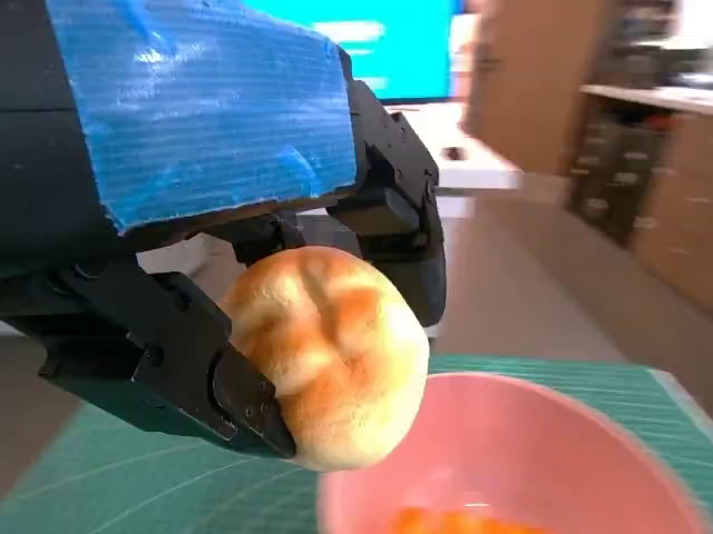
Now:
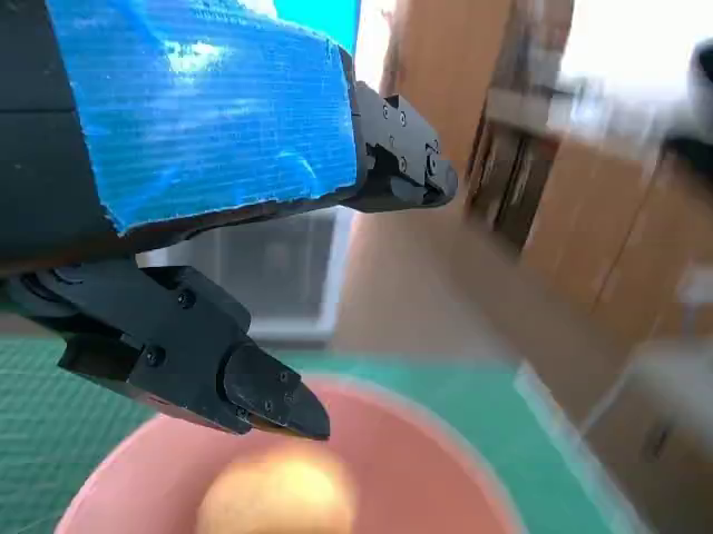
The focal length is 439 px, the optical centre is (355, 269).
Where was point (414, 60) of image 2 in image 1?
[500, 51]
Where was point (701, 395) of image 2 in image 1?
out of view
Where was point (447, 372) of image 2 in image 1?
[584, 366]
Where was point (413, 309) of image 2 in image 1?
[519, 307]
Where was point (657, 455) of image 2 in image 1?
out of view
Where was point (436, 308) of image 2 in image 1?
[543, 305]
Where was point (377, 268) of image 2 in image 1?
[477, 267]
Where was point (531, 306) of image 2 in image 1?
[652, 298]
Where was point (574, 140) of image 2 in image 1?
[693, 112]
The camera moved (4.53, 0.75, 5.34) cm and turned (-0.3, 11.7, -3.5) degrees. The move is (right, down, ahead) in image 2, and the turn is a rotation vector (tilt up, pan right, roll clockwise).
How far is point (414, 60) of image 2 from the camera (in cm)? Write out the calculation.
Same point in image 1: (500, 51)
Lens distortion: small
Corrected for the turn = (500, 51) rotated by (0.3, -11.7, 3.5) degrees = (418, 65)
Parallax in y = 65 - 60 = 5 px, too small to triangulate
Depth ≈ 344.4 cm
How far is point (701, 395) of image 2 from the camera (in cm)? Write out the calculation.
Same point in image 1: out of view, so can't triangulate
Depth ≈ 105.6 cm
